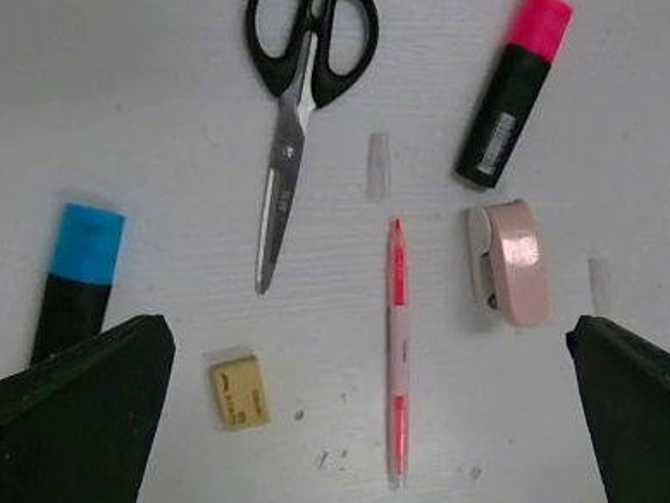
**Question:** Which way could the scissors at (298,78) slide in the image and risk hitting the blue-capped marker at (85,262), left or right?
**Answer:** left

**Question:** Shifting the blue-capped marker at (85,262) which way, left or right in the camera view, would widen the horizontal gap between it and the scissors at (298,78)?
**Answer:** left

